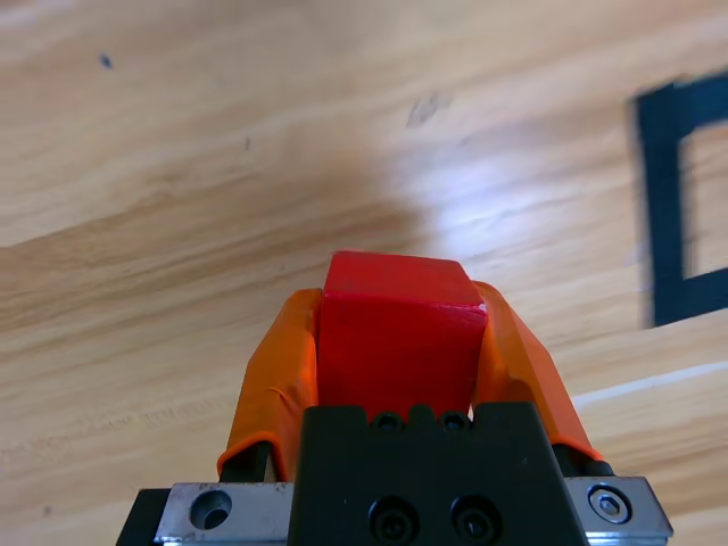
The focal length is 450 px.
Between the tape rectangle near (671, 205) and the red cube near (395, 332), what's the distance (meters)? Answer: approx 0.148 meters
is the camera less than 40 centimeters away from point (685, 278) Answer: Yes
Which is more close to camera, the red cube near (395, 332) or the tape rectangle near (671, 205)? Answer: The red cube is closest.
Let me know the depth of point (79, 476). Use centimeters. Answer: Its depth is about 22.6 centimeters.
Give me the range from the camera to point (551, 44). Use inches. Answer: Estimated at 6.5 inches.
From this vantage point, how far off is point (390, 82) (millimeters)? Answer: Looks like 168 millimeters.
